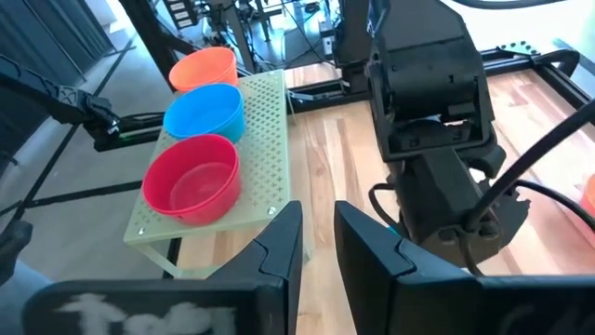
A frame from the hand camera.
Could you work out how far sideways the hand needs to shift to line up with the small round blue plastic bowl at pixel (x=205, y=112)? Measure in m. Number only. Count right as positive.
-0.151
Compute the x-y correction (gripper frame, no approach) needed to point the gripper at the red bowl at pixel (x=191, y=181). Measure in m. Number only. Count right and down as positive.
[-0.151, 0.106]
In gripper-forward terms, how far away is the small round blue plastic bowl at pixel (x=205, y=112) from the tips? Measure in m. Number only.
0.376
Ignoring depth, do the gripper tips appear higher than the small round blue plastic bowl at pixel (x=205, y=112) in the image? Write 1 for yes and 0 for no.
0
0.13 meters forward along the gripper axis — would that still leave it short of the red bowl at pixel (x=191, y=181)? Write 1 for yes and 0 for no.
1
